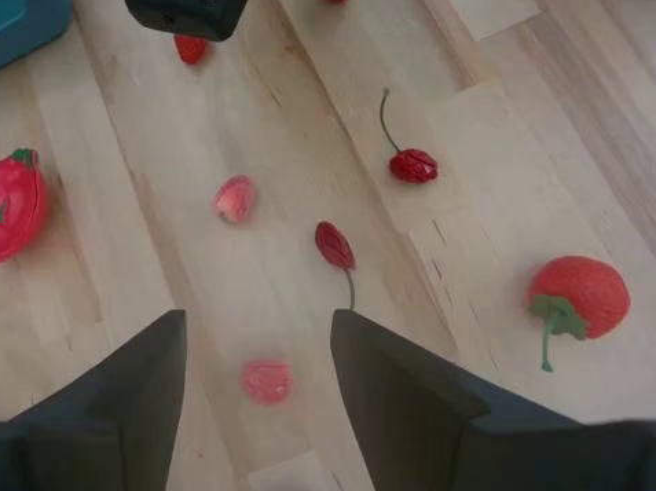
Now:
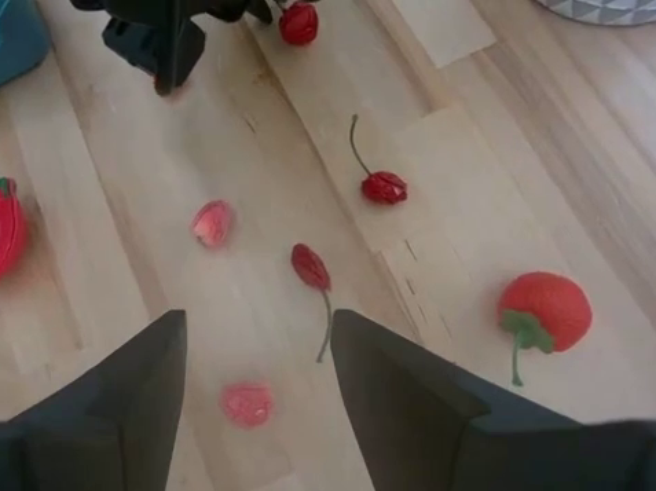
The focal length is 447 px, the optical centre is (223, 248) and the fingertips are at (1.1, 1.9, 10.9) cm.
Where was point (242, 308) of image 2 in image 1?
[264, 286]
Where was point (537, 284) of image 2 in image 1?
[571, 268]
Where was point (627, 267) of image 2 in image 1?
out of view
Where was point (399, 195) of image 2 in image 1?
[429, 174]
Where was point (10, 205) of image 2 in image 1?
[32, 176]
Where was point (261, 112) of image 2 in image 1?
[288, 85]
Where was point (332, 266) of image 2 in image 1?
[356, 245]
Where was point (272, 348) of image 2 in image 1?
[293, 327]
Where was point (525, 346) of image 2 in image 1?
[557, 332]
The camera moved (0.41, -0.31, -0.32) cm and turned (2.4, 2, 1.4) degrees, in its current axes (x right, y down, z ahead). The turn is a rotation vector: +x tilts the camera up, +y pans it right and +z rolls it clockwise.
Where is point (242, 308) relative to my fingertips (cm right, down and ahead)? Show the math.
In image 1: (264, 286)
Lens distortion: small
With the camera's turn undone = (264, 286) rotated by (-2.4, -2, -1.4) degrees = (250, 304)
Disparity in x = 250 - 242 = 8 px, too small to triangulate
Depth by eye ≈ 26.9 cm
Right of the camera = (x - centre x) × depth / focal length = (242 - 223) × 26.9 / 447 = 1.1 cm
Down from the camera = (y - centre y) × depth / focal length = (308 - 248) × 26.9 / 447 = 3.6 cm
From the fingertips = (right, down, depth) - fingertips = (1.1, 3.6, 26.9) - (1.1, 1.9, 10.9) = (0.0, 1.7, 16.0) cm
If I closed now, would that point be between the fingertips? no
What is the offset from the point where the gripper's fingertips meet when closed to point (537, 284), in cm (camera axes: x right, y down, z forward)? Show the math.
In image 1: (571, 268)
Lens distortion: small, but the parallax is too slight for a reliable depth
Depth by eye ≈ 21.9 cm
Right of the camera = (x - centre x) × depth / focal length = (537 - 223) × 21.9 / 447 = 15.4 cm
Down from the camera = (y - centre y) × depth / focal length = (284 - 248) × 21.9 / 447 = 1.8 cm
From the fingertips = (right, down, depth) - fingertips = (15.4, 1.8, 21.9) - (1.1, 1.9, 10.9) = (14.3, -0.1, 11.0) cm
If I closed now, would that point be between the fingertips? no
